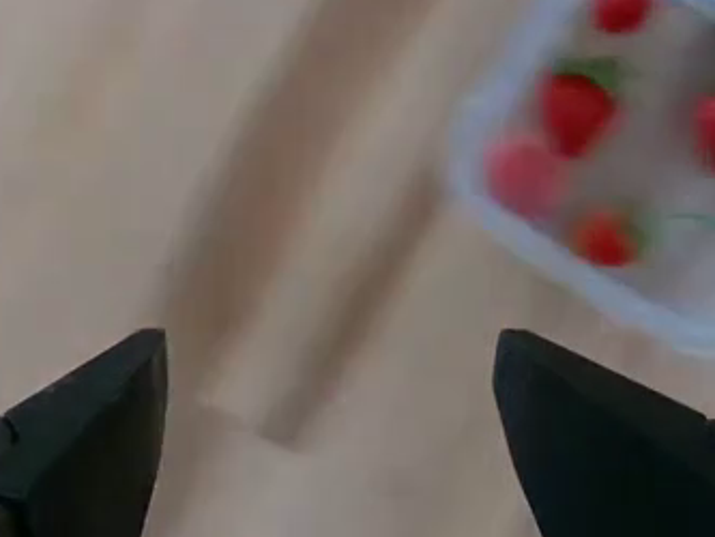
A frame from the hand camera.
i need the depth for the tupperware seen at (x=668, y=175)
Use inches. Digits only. 11.5
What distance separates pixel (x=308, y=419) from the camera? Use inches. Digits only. 11.3
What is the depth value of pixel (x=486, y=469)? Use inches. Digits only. 11.5
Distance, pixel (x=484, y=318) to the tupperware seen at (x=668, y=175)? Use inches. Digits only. 3.7
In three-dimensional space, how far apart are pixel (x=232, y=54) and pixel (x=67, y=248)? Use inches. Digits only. 4.2
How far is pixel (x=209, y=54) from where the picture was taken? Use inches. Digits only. 11.1
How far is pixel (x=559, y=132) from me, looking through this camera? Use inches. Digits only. 10.6
